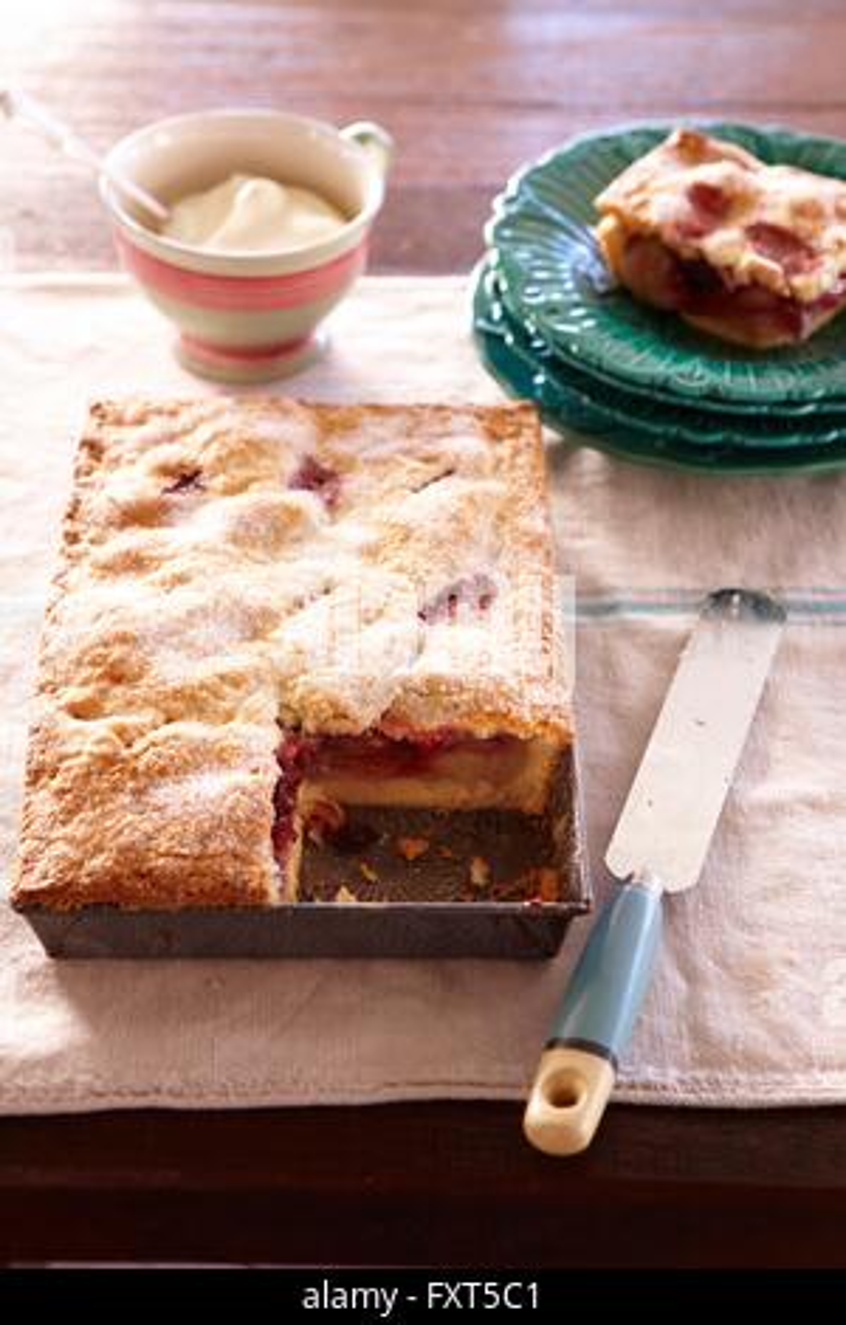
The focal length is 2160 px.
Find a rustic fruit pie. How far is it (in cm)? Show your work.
Location: (297, 658)
Opposite edges: (26, 821), (545, 506)
Size in pixels = sqrt((545 - 26)**2 + (821 - 506)**2) = 607 px
True size ~ 22.7 cm
Distance from the camera = focal length * true size / size in pixels = 2160 * 22.7 / 607 = 80.8 cm
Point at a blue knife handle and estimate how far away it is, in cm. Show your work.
Location: (596, 1021)
Opposite edges: (548, 1151), (644, 883)
Size in pixels = sqrt((644 - 548)**2 + (1151 - 883)**2) = 285 px
True size ~ 9.4 cm
Distance from the camera = focal length * true size / size in pixels = 2160 * 9.4 / 285 = 71.2 cm
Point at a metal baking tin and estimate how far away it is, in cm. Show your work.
Location: (336, 920)
Opposite edges: (43, 943), (590, 903)
Size in pixels = sqrt((590 - 43)**2 + (943 - 903)**2) = 548 px
True size ~ 19.1 cm
Distance from the camera = focal length * true size / size in pixels = 2160 * 19.1 / 548 = 75.3 cm
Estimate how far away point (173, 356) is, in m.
1.006
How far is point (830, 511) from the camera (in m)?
0.949
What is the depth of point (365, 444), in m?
0.883
